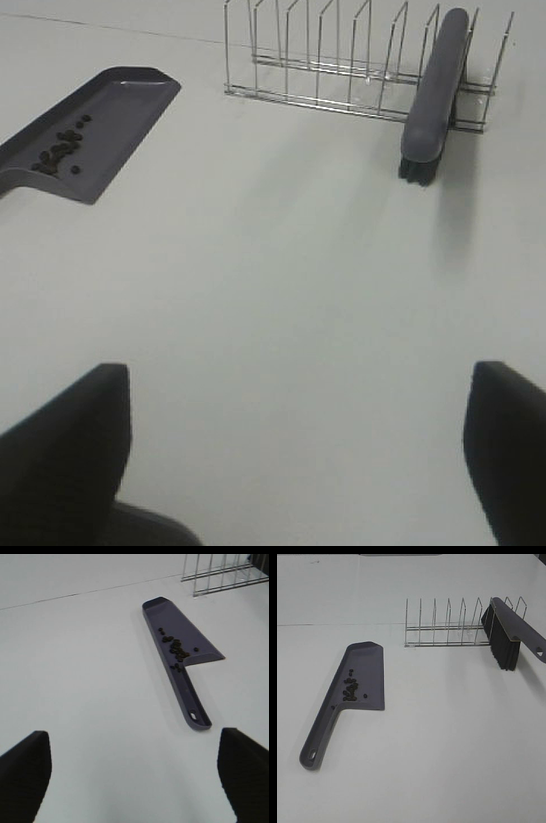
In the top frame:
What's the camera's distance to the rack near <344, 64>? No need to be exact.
Approximately 73 centimeters.
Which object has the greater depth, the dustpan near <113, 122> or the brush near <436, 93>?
The dustpan.
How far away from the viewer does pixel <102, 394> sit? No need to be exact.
Approximately 11 centimeters.
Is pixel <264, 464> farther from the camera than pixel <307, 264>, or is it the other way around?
Pixel <307, 264>.
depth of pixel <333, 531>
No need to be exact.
Approximately 34 centimeters.
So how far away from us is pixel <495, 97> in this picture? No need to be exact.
Approximately 67 centimeters.
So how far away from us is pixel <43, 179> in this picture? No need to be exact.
Approximately 57 centimeters.
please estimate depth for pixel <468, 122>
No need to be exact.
Approximately 64 centimeters.
